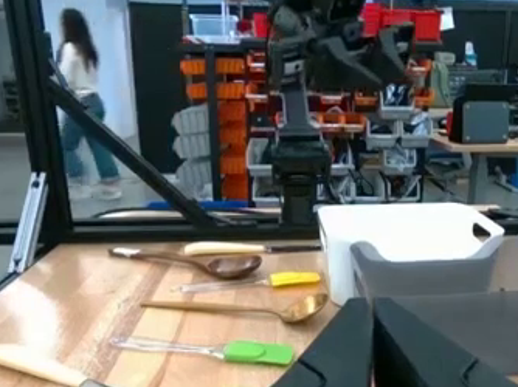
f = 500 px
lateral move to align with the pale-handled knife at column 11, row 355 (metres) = 0.249 to the left
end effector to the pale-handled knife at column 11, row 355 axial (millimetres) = 233
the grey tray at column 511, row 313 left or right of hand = right
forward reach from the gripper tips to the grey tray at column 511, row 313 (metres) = 0.255
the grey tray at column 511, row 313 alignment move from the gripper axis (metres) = 0.142 to the right; 0.145 down
